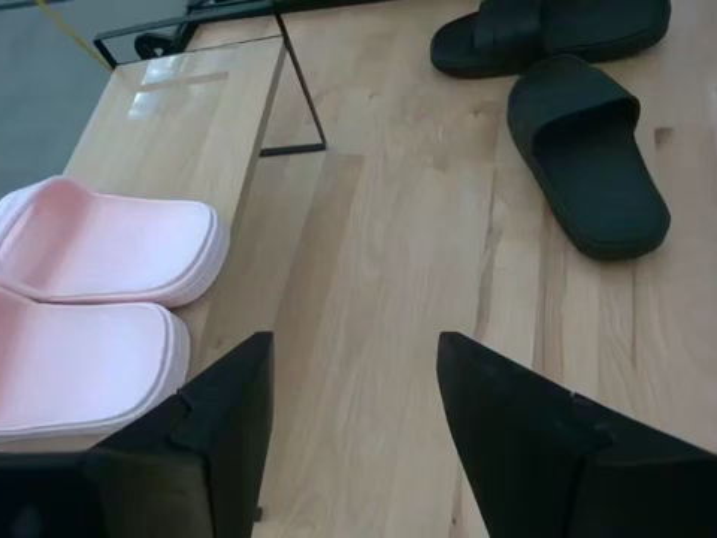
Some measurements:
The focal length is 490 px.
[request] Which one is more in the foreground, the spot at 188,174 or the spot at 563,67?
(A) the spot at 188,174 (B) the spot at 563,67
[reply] A
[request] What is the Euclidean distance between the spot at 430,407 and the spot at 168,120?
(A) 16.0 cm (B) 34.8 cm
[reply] B
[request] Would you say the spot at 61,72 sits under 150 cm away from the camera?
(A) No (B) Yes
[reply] A
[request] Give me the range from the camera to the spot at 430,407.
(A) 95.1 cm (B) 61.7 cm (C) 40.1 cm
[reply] C
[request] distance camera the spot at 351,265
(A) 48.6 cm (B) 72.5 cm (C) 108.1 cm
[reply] A
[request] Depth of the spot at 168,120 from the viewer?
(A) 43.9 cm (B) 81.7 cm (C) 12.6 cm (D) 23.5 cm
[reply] A
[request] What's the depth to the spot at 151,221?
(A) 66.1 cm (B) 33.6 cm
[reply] B
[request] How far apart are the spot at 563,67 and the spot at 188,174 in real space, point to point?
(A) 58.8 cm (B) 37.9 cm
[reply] B
